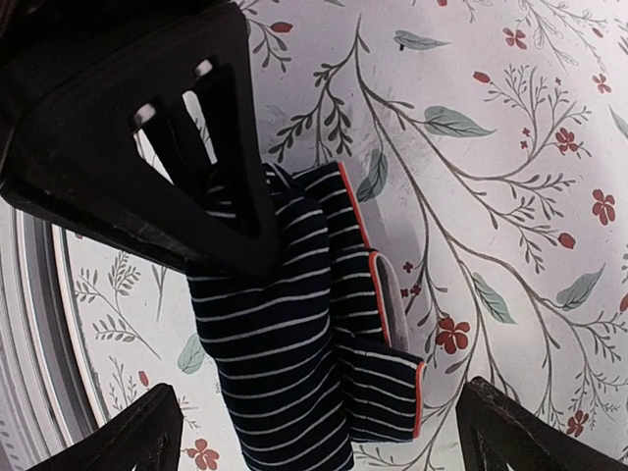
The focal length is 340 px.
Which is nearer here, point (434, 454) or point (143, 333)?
point (434, 454)

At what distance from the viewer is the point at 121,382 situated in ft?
0.47

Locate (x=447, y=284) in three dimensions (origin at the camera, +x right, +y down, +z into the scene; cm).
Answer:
(5.3, 2.0, 12.5)

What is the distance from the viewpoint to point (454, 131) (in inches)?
5.10

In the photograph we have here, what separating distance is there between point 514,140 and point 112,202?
14.8 centimetres

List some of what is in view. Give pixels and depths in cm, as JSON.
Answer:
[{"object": "striped cloth", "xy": [295, 343], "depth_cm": 9.3}]

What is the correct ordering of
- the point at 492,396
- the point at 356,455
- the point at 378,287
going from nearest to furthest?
the point at 492,396 < the point at 378,287 < the point at 356,455

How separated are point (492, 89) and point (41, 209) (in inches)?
6.73

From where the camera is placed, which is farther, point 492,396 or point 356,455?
point 356,455

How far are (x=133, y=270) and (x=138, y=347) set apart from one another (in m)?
0.04

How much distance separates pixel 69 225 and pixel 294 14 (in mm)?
144

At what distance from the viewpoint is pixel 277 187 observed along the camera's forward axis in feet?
0.37

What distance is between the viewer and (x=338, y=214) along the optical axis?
11.9cm

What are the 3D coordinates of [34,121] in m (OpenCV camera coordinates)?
(-0.043, -0.017, 0.037)

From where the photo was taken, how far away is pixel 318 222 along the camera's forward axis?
10.6cm

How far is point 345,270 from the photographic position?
0.351 ft

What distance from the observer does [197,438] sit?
13.6 cm

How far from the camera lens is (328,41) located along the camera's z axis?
0.465 ft
